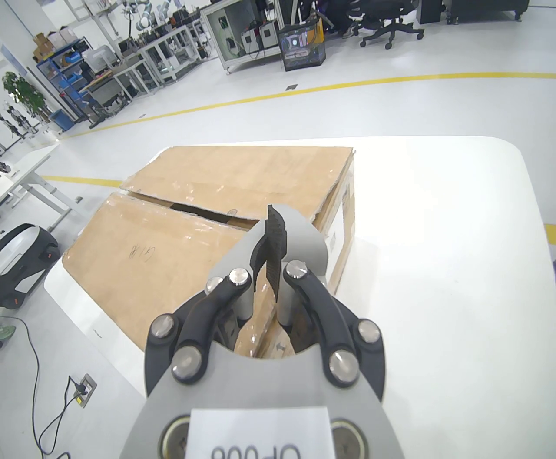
Q1. For this image, determine the depth of the spot at <264, 44>. Use cm.
A1. Roughly 269cm

Q2. Let me know the depth of the spot at <351, 244>. Use cm.
A2. Roughly 31cm

Q3. How far away from the viewer does the spot at <437, 27> sit? Use cm.
A3. Roughly 203cm

Q4. What's the camera's distance to the spot at <431, 204>? Use cm.
A4. Roughly 32cm

Q5. How far into the scene is the spot at <108, 147>, counting from the camera? Use cm.
A5. Roughly 288cm

Q6. How much distance separates the camera from the spot at <417, 20>? Use cm.
A6. Roughly 221cm

Q7. What's the z-distance of the spot at <476, 269> from the camera? Use cm.
A7. Roughly 24cm

